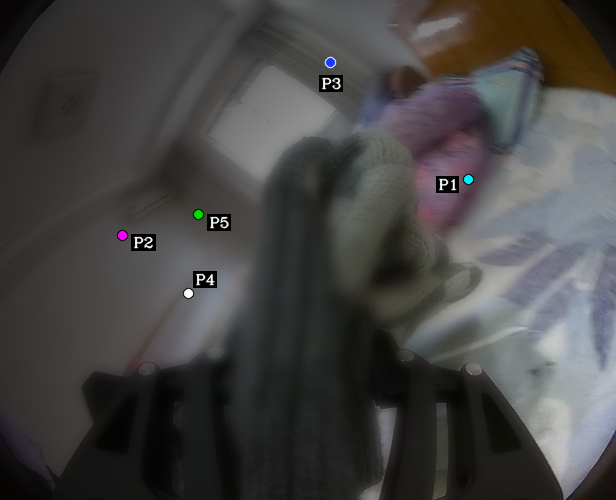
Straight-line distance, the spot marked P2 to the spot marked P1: 313 centimeters.
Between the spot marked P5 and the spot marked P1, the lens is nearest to the spot marked P1.
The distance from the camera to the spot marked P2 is 218 centimeters.
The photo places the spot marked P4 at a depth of 248 centimeters.
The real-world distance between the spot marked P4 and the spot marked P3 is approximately 318 centimeters.
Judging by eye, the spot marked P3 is 215 centimeters from the camera.
